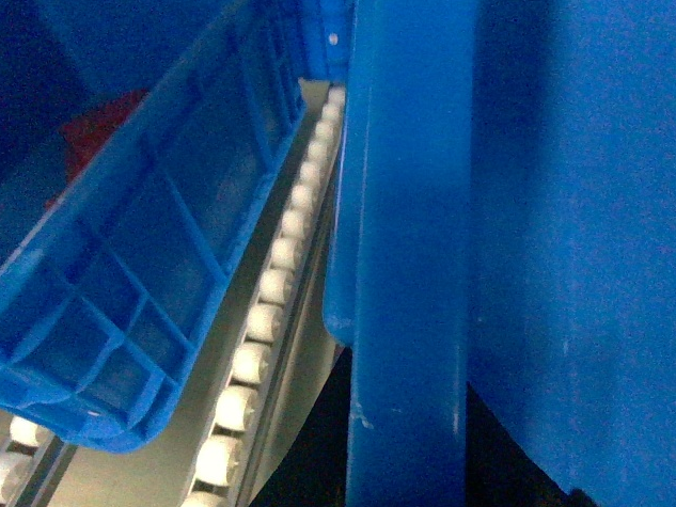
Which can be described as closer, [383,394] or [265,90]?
[383,394]

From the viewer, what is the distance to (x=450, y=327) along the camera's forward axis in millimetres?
62

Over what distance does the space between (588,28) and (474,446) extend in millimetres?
245

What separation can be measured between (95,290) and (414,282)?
21.1 cm

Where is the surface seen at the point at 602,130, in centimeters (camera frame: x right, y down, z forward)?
(13.5, -6.3, 21.7)

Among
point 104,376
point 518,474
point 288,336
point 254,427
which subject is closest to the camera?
point 518,474

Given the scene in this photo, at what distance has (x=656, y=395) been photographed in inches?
7.49

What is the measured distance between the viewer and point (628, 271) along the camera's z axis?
204 millimetres

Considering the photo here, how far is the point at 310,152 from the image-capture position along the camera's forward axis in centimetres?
44.5

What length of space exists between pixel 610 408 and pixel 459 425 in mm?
172

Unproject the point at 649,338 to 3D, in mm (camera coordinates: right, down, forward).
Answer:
(146, 40, 196)

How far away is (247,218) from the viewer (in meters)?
0.378

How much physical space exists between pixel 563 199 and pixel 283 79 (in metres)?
0.310

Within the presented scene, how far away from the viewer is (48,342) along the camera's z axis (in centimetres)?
20.1

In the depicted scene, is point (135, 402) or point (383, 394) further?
point (135, 402)

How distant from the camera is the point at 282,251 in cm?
37.6

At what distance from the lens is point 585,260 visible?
20.8 cm
